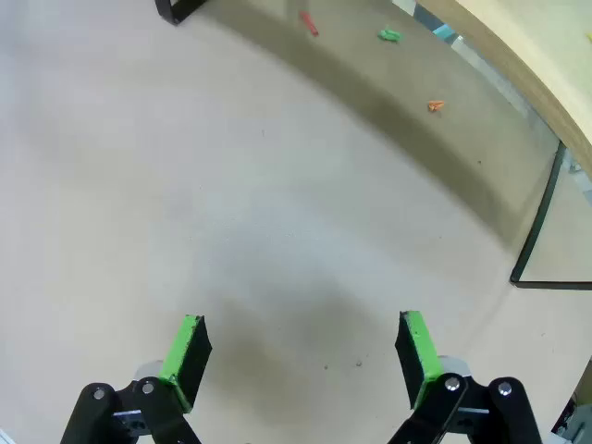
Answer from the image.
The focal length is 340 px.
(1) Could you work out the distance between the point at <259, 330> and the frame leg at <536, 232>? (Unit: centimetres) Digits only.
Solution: 28.8
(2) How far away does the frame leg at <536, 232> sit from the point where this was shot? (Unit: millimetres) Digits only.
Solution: 282
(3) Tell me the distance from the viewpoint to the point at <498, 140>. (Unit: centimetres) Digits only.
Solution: 28.5
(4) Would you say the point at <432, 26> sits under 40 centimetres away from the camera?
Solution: Yep.
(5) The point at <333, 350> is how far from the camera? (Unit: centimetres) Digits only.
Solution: 24.8
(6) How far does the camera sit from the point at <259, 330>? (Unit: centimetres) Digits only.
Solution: 24.2
